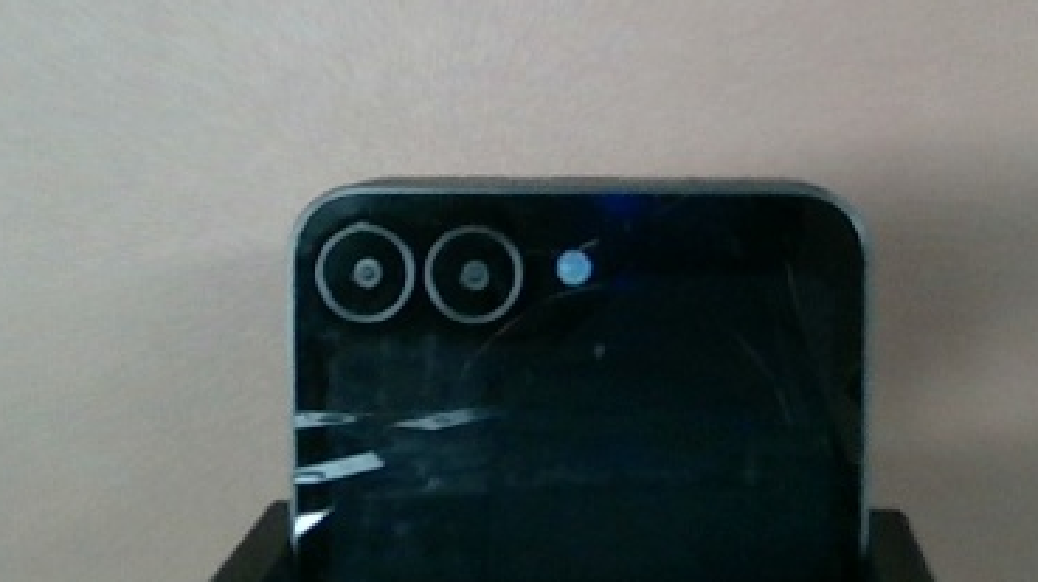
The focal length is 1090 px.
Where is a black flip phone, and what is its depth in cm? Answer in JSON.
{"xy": [583, 518], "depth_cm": 13.4}
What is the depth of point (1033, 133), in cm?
20.2
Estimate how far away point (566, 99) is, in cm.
19.9
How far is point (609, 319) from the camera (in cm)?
13.3
